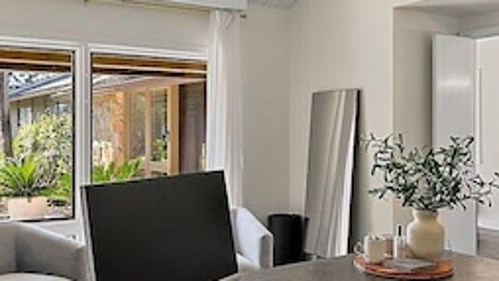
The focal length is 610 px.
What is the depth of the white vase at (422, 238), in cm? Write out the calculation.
Edge pixels: (425, 209), (425, 260)
Physical size ≈ 18.7 cm
Size in the image = 260 − 209 = 51 px
Depth = focal length × physical size ÷ size in the image = 610 × 18.7 ÷ 51 = 223.7 cm
